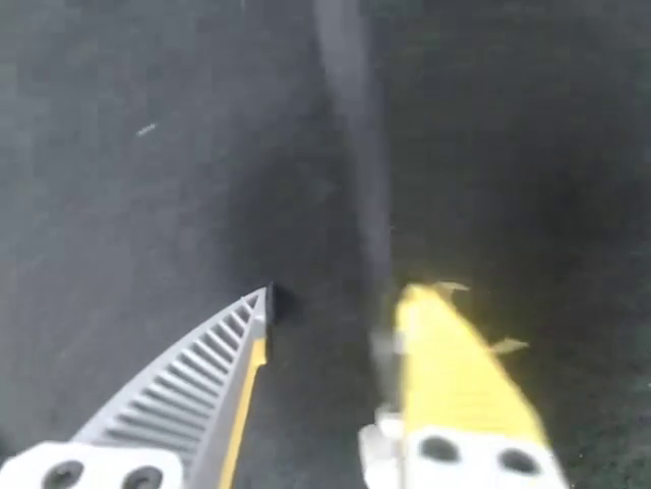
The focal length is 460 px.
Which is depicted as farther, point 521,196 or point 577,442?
point 577,442

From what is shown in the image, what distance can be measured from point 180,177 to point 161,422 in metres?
0.051

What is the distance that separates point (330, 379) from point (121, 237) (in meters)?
0.063

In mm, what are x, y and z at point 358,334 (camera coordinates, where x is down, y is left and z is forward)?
(24, -11, 118)

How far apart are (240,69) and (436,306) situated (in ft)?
0.231

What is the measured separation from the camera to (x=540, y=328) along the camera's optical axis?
0.121 metres

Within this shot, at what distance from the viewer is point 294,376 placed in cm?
12.1

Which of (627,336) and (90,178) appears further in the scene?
(627,336)

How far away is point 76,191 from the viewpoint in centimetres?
10.3

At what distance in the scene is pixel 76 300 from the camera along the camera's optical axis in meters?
0.111

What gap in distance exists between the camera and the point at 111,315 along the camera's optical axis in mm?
113

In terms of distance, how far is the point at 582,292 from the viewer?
118 mm

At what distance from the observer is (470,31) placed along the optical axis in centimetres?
9.8

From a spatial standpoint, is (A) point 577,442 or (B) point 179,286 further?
(A) point 577,442

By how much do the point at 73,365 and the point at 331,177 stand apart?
3.13 inches

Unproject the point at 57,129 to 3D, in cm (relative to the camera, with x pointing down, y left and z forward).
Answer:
(-2.3, 5.5, 9.9)

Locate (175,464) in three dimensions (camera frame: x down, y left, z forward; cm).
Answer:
(3.4, 2.1, 7.0)

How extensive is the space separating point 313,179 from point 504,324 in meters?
0.062

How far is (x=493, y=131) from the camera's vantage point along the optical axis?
0.342 feet

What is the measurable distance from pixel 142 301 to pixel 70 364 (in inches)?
1.02

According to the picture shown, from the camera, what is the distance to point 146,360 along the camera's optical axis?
0.385ft
